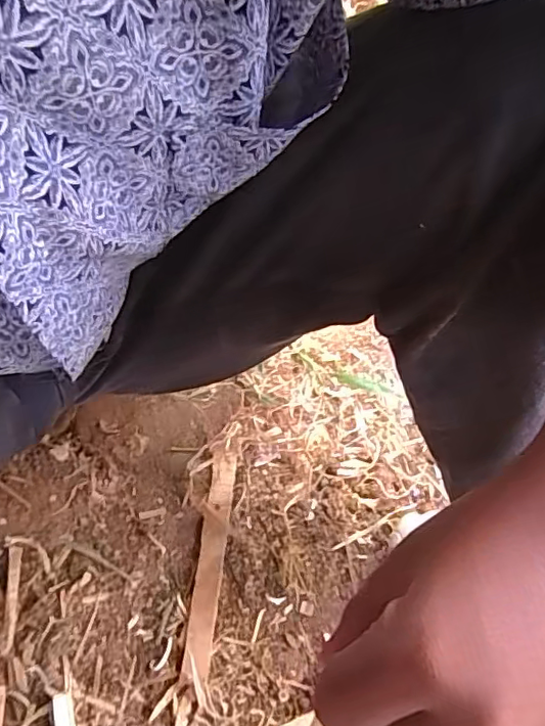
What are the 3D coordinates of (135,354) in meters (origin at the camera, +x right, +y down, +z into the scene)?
(-0.100, -0.006, 0.422)

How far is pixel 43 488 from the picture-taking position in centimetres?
50.9

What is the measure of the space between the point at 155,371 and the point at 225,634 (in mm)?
224

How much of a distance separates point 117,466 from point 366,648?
0.39m

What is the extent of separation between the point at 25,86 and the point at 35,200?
4.1 cm

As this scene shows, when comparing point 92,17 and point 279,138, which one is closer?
point 92,17

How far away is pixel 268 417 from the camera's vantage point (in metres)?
0.57

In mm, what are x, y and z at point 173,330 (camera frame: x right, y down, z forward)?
(-68, -22, 395)

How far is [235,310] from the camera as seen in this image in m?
0.37

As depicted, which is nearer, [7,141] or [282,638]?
[7,141]

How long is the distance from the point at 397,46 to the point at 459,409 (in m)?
0.21

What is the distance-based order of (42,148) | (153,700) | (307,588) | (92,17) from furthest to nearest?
(307,588)
(153,700)
(42,148)
(92,17)

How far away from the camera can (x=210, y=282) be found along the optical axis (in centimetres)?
35.6

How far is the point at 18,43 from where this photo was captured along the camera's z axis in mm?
179

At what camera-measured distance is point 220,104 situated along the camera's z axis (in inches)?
9.65

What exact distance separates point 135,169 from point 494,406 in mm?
238

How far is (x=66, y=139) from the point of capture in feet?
0.73

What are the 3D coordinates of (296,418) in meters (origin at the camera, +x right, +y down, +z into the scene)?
(0.024, 0.056, 0.577)

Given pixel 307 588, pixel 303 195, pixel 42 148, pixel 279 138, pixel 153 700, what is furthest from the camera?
pixel 307 588

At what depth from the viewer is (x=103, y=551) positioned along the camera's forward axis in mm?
497

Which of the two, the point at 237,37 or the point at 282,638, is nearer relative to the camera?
the point at 237,37

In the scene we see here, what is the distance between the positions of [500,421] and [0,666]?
16.20 inches

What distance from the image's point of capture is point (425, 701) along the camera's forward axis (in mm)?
173
